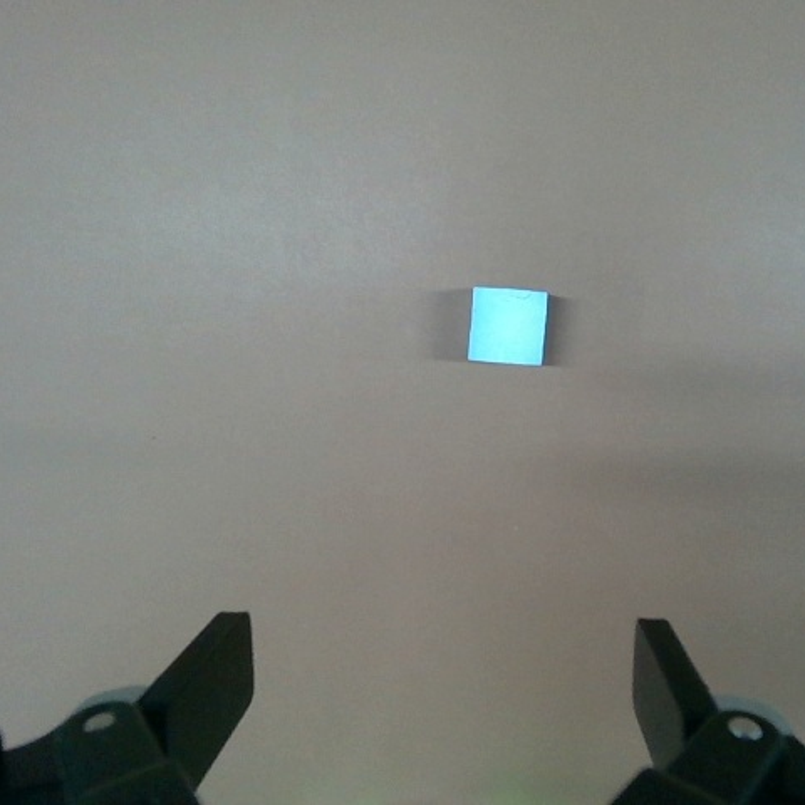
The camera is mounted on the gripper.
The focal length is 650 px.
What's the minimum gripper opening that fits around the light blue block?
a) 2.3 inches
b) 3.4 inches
a)

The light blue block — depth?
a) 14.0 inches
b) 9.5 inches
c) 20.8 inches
c)

